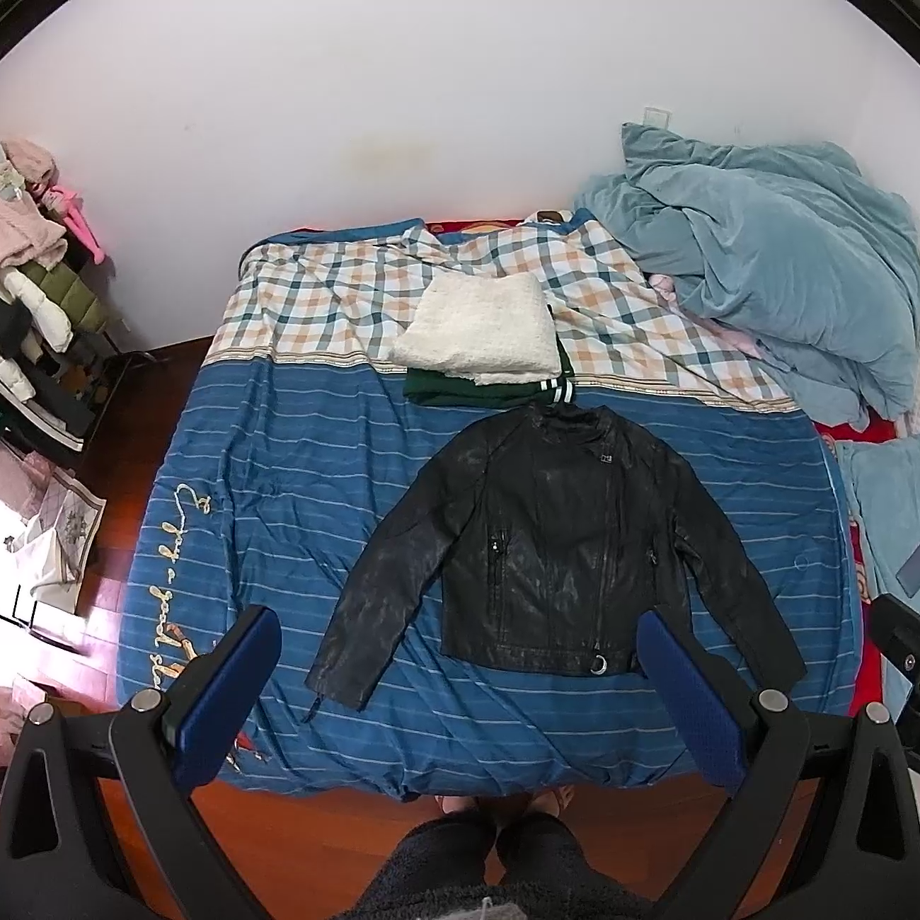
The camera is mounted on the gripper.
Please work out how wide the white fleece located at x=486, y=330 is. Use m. 0.277 m
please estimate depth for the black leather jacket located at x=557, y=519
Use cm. 70.6 cm
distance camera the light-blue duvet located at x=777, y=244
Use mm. 592 mm
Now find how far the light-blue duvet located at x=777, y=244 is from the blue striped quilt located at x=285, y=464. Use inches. 42.9 in
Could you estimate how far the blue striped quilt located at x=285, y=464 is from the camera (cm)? 79.1 cm
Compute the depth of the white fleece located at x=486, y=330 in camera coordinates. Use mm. 769 mm
